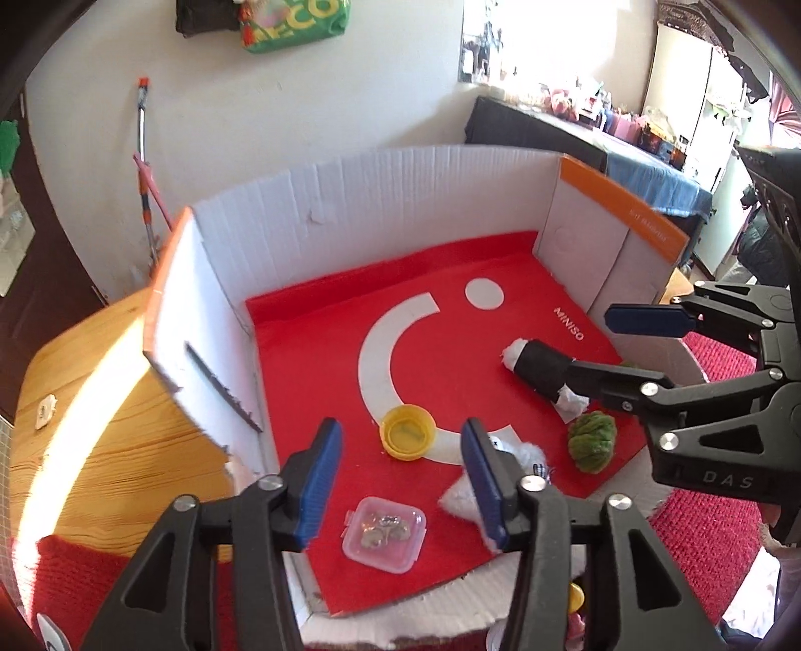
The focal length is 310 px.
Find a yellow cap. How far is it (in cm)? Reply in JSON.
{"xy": [408, 432], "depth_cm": 16.5}
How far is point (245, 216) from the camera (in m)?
0.15
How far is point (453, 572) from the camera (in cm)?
11.9
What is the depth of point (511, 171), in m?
0.20
